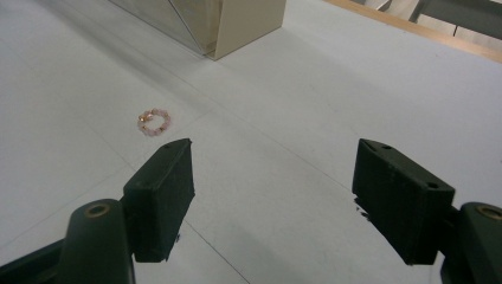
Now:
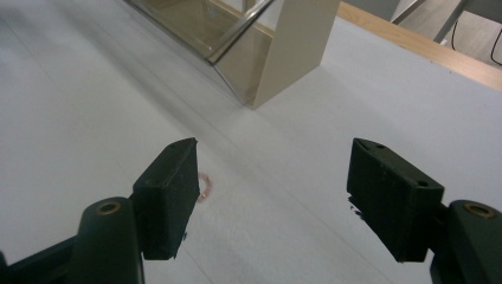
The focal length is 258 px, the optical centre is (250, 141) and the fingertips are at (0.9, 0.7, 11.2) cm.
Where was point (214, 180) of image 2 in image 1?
[173, 116]
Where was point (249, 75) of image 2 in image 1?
[208, 31]
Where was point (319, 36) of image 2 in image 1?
out of view
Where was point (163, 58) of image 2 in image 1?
[125, 22]
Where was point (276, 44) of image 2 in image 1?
out of view
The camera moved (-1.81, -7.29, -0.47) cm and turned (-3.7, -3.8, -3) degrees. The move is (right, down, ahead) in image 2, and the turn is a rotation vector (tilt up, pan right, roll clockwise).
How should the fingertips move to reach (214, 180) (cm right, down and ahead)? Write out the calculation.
In image 1: (173, 116)
Lens distortion: small
Corrected for the turn = (173, 116) rotated by (3.7, 3.8, 3) degrees = (193, 96)
Shift in y = 96 - 180 = -84 px
Pixels from centre = 96 - 141 = -45 px
Depth = (focal length · move down - pixels from centre · move ahead) / shift = (258 · (-7.29) - (-45) · (-0.47)) / (-84) = (-1880.82 - 21.15) / (-84) = -1901.97 / (-84) = 22.6 cm
Right of the camera = (x - centre x) · depth / focal length = (214 - 250) · 22.6 / 258 = -3.2 cm
Down from the camera = (y - centre y) · depth / focal length = (180 - 141) · 22.6 / 258 = 3.4 cm
Offset = (right, down, depth) - fingertips = (-3.2, 3.4, 22.6) - (0.9, 0.7, 11.2) = (-4.1, 2.7, 11.4) cm
Would closing now pinch that exact spot? no
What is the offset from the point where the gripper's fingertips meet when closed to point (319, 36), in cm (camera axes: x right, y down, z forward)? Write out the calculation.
In image 1: out of view, so can't triangulate
Depth ≈ 28.7 cm
Right of the camera = (x - centre x) · depth / focal length = (319 - 250) · 28.7 / 258 = 7.7 cm
Down from the camera = (y - centre y) · depth / focal length = (36 - 141) · 28.7 / 258 = -11.7 cm
Offset = (right, down, depth) - fingertips = (7.7, -11.7, 28.7) - (0.9, 0.7, 11.2) = (6.8, -12.4, 17.5) cm
Would closing now pinch that exact spot? no
